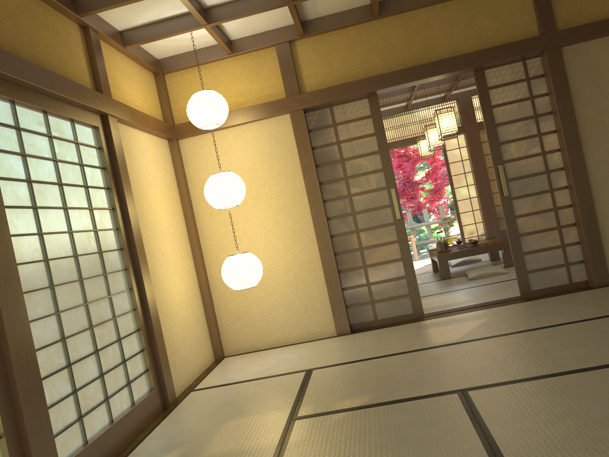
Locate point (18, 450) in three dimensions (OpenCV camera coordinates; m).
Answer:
(-1.30, 1.01, 2.39)

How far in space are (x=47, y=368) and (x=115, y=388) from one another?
2.22ft

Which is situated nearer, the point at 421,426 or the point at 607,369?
the point at 421,426

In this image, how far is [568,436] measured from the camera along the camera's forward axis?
7.33 feet

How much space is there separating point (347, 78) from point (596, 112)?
91.0 inches

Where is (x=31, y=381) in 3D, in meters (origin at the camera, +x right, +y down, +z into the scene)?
(-1.30, 0.73, 2.51)

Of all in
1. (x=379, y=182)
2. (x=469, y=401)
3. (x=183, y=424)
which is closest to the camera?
(x=469, y=401)

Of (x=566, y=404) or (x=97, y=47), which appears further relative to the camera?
(x=97, y=47)

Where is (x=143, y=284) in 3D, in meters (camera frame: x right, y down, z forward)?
(-1.20, 0.41, 3.92)

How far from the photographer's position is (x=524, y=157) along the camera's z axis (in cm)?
504

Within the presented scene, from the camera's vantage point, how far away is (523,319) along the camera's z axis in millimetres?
4251

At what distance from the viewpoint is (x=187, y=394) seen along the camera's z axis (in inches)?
164

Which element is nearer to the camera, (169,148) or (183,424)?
(183,424)

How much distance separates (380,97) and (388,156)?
3866mm

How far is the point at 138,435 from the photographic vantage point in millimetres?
3465

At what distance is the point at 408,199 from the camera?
14.4 m

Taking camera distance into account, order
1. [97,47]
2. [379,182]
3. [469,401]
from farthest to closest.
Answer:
[379,182], [97,47], [469,401]

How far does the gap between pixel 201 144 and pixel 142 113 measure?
2.79 feet

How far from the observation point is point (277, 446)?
9.11 ft

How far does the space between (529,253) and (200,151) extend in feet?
11.1

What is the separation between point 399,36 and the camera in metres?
5.03

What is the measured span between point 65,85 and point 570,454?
133 inches

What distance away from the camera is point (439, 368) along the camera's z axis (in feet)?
11.5
